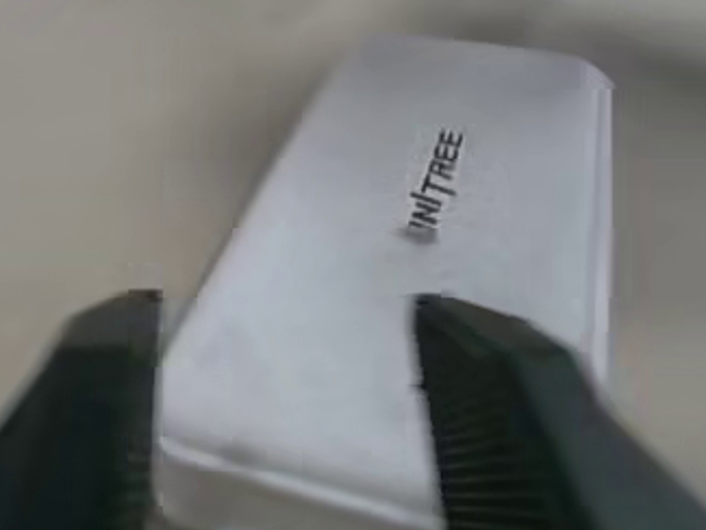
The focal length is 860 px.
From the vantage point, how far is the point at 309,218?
0.195 meters

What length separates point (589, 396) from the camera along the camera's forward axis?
3.01 inches

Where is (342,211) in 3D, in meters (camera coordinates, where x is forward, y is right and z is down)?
(0.197, -0.003, -0.012)

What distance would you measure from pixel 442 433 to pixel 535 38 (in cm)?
29.3

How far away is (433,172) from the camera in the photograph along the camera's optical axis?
0.691 feet

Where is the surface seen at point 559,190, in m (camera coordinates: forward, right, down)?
(0.211, 0.048, -0.018)

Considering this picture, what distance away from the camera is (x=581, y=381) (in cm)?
7.8

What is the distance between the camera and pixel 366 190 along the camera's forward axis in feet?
0.667

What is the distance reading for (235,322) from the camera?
6.66 inches

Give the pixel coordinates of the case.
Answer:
[405,285]

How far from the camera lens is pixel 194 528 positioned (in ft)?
0.527

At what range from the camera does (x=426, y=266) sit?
0.185 metres
